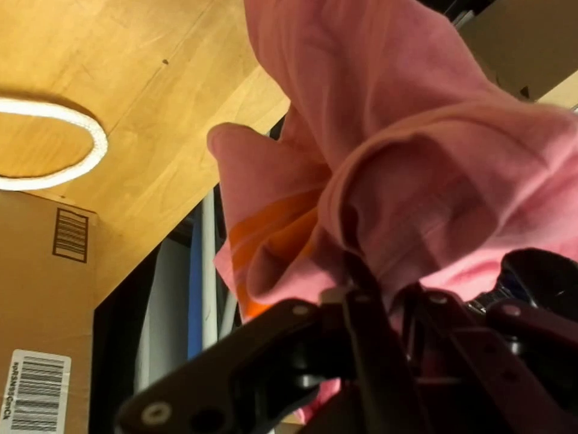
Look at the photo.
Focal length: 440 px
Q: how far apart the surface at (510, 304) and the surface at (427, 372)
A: Just about 30 mm.
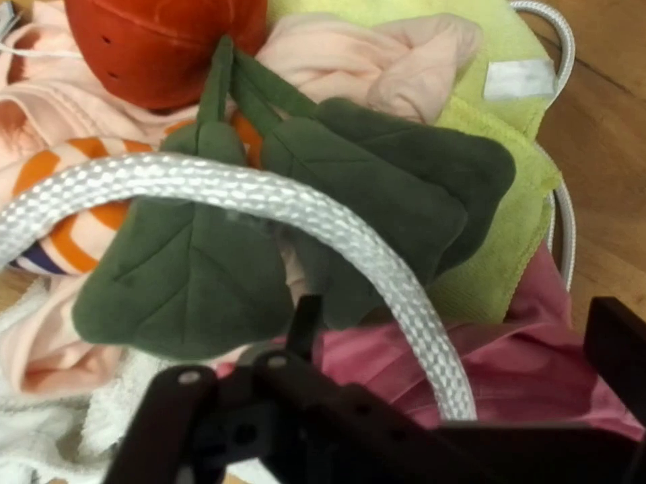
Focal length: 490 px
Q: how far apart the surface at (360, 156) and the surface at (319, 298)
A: Just about 48 mm.
